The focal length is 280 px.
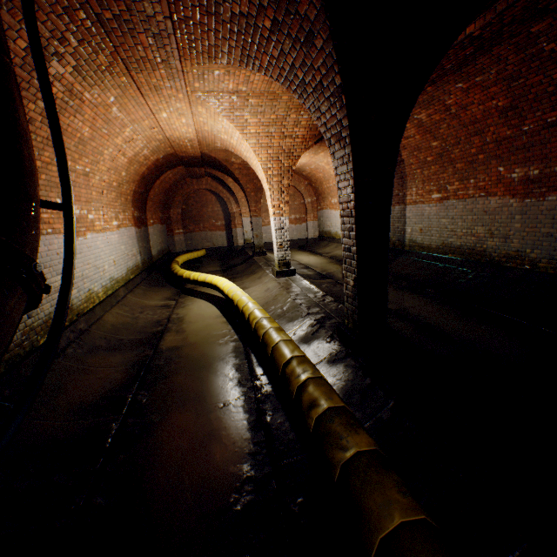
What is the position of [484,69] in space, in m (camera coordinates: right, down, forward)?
(3.87, -3.94, 5.24)

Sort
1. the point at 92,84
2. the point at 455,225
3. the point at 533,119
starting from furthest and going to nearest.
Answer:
the point at 455,225 → the point at 533,119 → the point at 92,84

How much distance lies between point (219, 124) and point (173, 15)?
3510 mm

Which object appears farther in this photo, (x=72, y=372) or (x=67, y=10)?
(x=72, y=372)

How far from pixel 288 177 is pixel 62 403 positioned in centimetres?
689

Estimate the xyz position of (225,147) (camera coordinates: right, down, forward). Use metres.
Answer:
(-1.64, -4.08, 8.68)

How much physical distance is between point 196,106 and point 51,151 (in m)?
2.95

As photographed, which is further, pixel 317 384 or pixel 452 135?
pixel 452 135

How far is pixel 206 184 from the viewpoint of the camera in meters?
16.6

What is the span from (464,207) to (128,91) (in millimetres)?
8372

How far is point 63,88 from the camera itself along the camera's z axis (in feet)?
13.5

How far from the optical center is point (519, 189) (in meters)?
6.19

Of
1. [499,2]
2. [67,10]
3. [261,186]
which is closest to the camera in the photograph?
[67,10]

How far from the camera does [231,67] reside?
4605 millimetres

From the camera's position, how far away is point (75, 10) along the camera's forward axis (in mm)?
3137

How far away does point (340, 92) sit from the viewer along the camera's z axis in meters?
2.90

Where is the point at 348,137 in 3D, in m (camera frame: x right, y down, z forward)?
(0.79, -1.58, 3.13)

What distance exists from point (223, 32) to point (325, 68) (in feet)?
5.25

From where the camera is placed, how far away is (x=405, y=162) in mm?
9250

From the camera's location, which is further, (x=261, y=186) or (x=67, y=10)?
(x=261, y=186)

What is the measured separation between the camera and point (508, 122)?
588 centimetres

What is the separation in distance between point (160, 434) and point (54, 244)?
4.03 m

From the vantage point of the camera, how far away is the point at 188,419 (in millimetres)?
3488
